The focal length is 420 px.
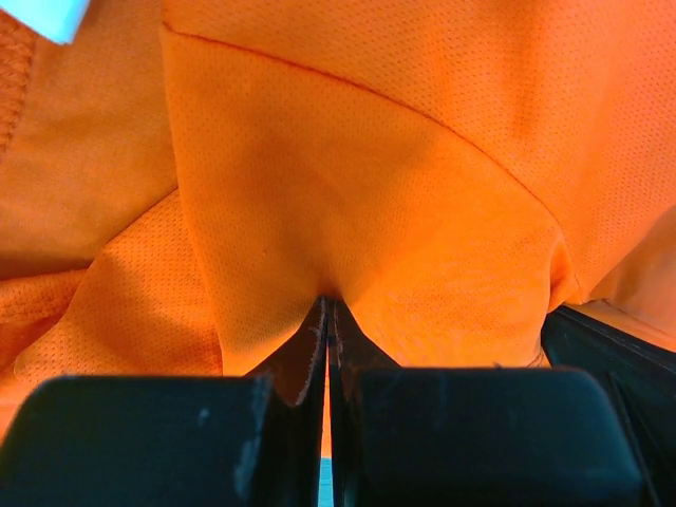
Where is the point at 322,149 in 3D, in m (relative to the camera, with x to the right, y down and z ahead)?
(-0.004, -0.028, 0.108)

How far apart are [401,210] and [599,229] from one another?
0.08m

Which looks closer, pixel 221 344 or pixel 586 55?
pixel 586 55

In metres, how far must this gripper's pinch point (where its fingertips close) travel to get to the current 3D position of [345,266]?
0.02

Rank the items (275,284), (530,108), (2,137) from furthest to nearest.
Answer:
(275,284)
(530,108)
(2,137)

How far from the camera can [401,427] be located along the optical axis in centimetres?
3.1

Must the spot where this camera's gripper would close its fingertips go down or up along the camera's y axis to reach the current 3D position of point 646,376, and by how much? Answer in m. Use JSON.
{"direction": "down", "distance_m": 0.026}

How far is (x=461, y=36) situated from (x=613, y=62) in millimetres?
46

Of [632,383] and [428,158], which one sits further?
[632,383]

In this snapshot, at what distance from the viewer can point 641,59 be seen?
11.0cm

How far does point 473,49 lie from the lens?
98 mm

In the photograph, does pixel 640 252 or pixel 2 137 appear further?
pixel 640 252

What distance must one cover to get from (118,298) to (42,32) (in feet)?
0.22

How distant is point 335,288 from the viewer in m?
0.14

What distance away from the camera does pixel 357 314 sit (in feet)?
0.49

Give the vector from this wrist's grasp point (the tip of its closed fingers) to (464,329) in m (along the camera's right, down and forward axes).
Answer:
(0.051, 0.010, 0.008)

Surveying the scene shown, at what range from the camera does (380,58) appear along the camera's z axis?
0.09 metres

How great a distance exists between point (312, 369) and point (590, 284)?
0.14m

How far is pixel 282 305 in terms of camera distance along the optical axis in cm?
13.9

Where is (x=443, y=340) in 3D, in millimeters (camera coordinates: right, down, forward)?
(40, 33, 161)

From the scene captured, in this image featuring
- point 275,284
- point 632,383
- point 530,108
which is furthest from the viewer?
point 632,383

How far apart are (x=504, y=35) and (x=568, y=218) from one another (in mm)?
68

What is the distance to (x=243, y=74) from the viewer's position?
3.59 inches

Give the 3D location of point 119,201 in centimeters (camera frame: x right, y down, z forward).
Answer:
(-5.6, -1.4, 10.6)

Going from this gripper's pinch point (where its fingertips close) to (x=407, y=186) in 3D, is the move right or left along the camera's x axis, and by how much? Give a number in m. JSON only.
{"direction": "right", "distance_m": 0.023}

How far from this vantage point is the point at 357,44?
91mm

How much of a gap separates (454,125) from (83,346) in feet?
0.38
